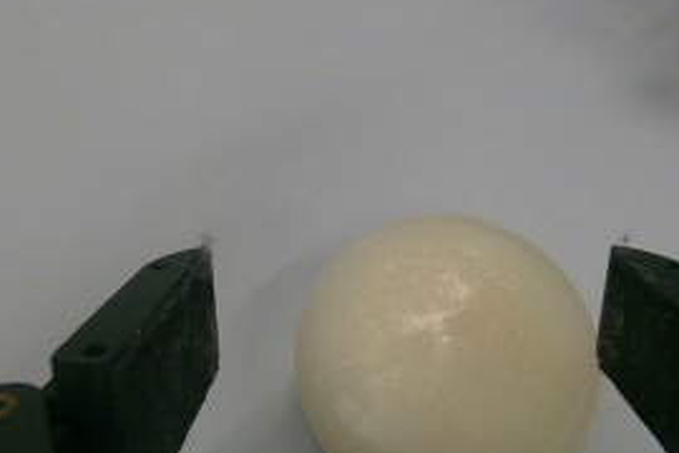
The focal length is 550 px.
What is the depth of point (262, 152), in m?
0.183
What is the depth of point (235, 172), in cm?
17.9
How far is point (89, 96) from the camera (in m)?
0.195
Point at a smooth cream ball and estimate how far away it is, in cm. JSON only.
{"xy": [451, 376], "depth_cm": 10.9}
